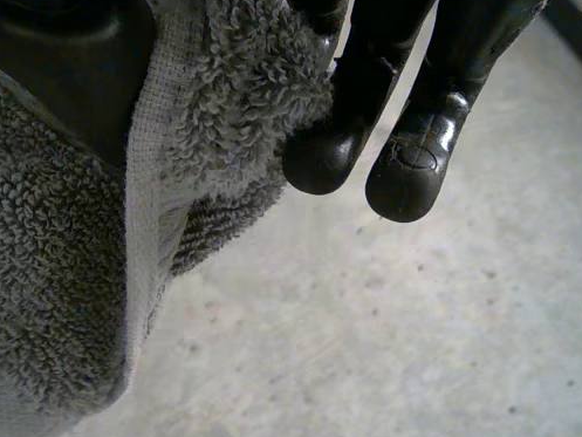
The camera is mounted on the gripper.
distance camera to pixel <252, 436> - 52.8 cm
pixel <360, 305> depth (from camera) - 65.5 cm
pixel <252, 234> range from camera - 64.6 cm
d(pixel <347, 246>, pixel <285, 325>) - 16.0 cm
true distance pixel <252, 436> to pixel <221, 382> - 7.0 cm
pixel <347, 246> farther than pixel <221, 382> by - 14.9 cm
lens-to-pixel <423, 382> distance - 63.4 cm
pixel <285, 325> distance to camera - 60.3 cm
